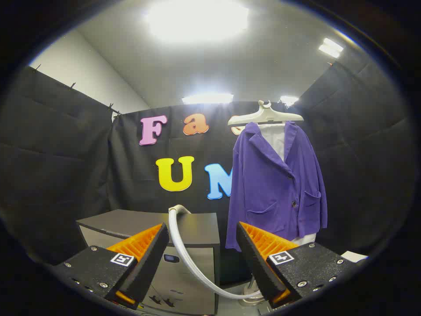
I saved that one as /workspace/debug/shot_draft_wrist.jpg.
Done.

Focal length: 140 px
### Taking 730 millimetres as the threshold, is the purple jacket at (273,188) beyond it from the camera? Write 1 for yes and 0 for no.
0

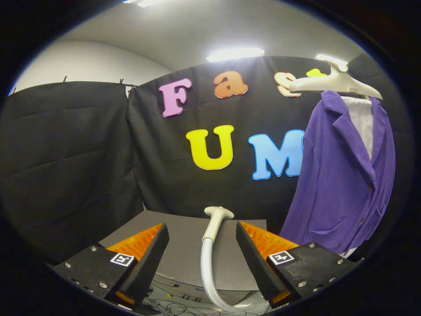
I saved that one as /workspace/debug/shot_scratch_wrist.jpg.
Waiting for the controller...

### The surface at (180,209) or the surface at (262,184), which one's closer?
the surface at (262,184)

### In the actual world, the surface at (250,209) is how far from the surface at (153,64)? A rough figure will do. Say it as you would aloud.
two thousand eight hundred sixty-one millimetres

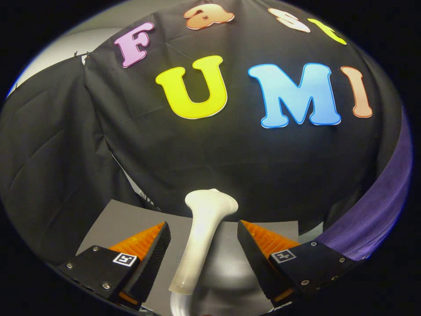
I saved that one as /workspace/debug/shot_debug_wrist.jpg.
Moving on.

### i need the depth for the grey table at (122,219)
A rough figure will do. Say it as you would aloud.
three hundred thirteen millimetres

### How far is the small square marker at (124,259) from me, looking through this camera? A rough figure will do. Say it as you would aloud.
fifty-seven millimetres

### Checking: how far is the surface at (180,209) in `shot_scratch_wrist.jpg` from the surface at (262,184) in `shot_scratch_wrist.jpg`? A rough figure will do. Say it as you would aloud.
six hundred twenty-seven millimetres

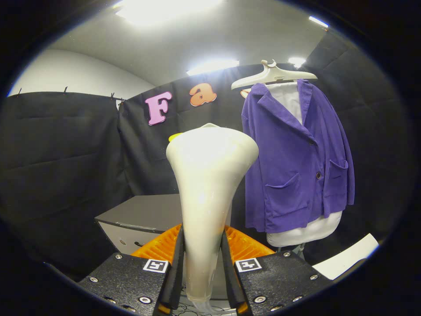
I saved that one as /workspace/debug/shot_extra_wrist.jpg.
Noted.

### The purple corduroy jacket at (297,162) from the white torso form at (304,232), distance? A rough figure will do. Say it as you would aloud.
two hundred ninety-two millimetres

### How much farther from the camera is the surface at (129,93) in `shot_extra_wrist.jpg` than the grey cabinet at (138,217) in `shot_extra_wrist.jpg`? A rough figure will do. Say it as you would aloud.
one thousand four hundred ninety-three millimetres

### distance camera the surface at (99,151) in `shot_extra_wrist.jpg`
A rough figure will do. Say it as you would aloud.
eight hundred ninety-six millimetres

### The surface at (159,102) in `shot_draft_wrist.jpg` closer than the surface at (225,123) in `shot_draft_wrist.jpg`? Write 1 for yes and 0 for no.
0

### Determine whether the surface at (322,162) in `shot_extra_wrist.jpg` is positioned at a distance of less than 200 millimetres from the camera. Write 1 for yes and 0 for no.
0

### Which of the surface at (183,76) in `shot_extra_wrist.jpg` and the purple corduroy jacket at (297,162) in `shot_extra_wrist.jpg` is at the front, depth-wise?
the purple corduroy jacket at (297,162) in `shot_extra_wrist.jpg`

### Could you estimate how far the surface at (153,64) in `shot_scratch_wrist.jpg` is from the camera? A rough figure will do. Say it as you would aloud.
one thousand eight hundred ninety-nine millimetres

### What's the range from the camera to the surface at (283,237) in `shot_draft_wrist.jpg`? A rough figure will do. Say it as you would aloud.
four hundred thirteen millimetres

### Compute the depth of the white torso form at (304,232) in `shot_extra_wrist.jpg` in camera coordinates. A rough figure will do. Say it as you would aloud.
three hundred sixty millimetres

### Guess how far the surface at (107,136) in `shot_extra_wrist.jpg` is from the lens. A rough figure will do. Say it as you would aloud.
nine hundred ninety-eight millimetres

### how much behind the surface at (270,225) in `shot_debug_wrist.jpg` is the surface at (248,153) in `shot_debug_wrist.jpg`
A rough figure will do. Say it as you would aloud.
four hundred six millimetres

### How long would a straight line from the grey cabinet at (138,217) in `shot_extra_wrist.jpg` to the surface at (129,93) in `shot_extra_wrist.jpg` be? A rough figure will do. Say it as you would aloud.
two thousand three hundred sixty millimetres

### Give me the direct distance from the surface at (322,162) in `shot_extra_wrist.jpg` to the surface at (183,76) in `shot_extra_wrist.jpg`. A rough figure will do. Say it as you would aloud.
three thousand four hundred forty-eight millimetres

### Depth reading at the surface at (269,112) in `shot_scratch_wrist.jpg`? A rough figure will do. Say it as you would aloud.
eight hundred millimetres

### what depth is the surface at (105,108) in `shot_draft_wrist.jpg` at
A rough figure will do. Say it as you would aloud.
one thousand sixty-two millimetres

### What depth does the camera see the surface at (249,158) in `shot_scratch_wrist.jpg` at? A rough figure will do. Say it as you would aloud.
eight hundred sixty-three millimetres

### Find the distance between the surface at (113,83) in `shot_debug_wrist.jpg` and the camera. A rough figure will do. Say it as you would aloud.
five hundred thirty-nine millimetres

